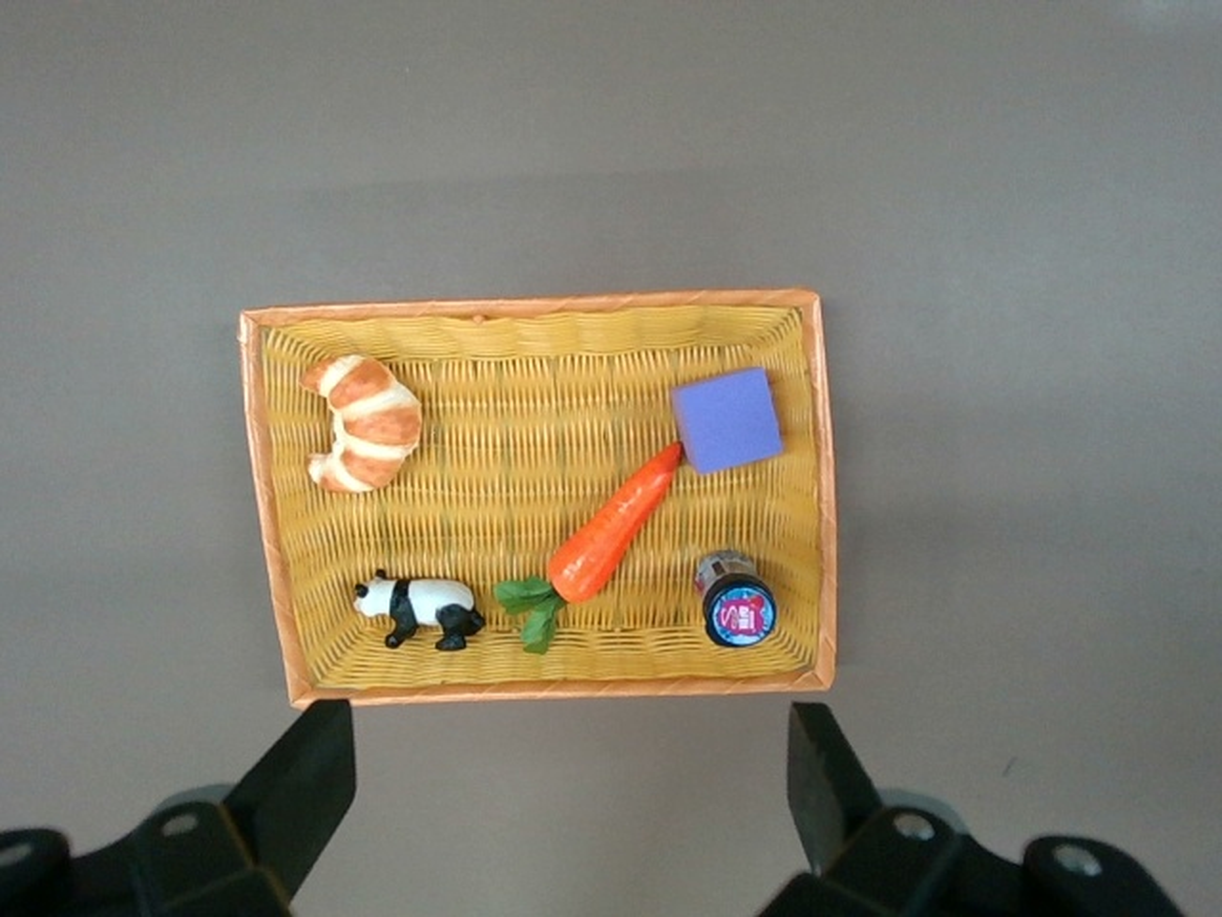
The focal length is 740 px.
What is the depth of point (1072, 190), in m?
0.55
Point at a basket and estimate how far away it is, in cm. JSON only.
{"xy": [545, 392], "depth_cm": 56.4}
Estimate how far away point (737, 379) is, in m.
0.50
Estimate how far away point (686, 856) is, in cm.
61.7
